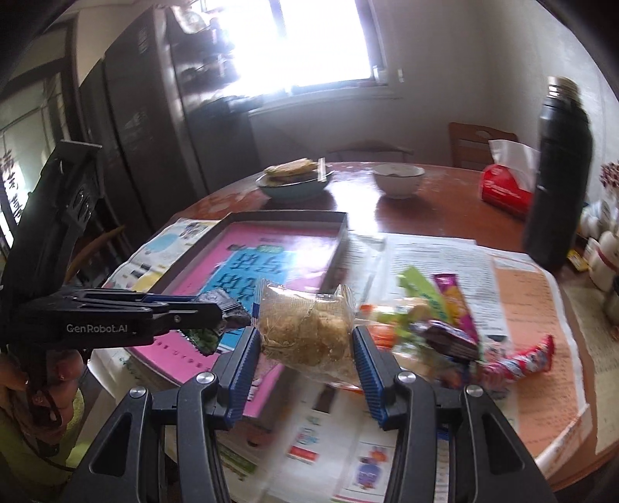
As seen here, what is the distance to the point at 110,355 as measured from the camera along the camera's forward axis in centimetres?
23.4

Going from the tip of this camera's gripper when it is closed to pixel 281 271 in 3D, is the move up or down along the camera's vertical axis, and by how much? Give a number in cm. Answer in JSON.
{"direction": "up", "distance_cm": 3.6}

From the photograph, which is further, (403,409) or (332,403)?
(332,403)

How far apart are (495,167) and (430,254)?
314 mm

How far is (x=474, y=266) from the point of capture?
255mm

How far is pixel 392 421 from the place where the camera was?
64 mm

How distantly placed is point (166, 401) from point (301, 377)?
14.8cm

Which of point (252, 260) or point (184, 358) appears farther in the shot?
point (252, 260)

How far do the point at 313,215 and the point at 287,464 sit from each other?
32.9 cm

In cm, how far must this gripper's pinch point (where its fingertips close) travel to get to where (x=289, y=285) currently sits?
15.4

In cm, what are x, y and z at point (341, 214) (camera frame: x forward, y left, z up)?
(34.7, -5.2, 8.4)

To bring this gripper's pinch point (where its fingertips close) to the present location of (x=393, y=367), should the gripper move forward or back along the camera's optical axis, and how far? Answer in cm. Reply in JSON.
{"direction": "back", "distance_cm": 4.6}

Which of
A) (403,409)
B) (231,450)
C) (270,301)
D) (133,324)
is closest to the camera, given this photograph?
(403,409)

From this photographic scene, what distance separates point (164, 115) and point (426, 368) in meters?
1.123

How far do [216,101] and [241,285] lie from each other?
99.1 centimetres

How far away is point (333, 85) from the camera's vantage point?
1.058 meters

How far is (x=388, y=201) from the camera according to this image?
17.72 inches

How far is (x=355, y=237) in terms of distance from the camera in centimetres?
35.7

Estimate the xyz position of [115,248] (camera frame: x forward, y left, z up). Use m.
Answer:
(1.381, 1.473, 0.170)

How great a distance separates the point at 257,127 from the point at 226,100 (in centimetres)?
47.2

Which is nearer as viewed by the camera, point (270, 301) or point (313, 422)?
point (270, 301)

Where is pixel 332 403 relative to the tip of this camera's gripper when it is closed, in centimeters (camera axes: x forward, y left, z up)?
(4.3, -2.0, -7.3)

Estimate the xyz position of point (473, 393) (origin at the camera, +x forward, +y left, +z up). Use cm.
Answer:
(6.1, -5.9, -4.4)

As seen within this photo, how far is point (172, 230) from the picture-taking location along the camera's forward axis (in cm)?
52.5

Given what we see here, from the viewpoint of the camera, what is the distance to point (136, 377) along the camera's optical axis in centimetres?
20.7

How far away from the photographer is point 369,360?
0.090 meters

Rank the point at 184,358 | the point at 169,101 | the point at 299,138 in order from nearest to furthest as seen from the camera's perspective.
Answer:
1. the point at 184,358
2. the point at 169,101
3. the point at 299,138
